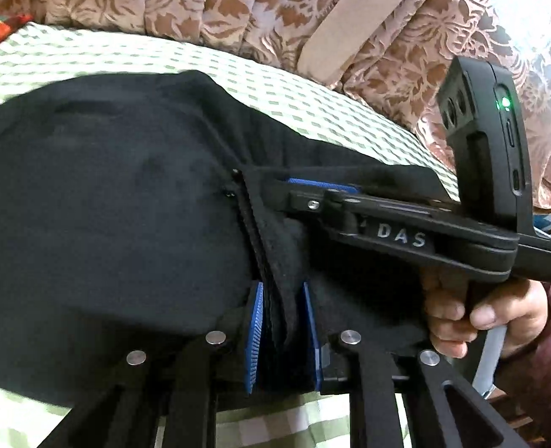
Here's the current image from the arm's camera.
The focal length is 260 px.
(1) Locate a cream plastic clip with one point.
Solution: No cream plastic clip visible.
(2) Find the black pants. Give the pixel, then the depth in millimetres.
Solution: (x=86, y=217), 116 mm
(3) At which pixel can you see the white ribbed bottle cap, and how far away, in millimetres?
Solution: Not in frame.
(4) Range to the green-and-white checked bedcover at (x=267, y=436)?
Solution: 100 mm.
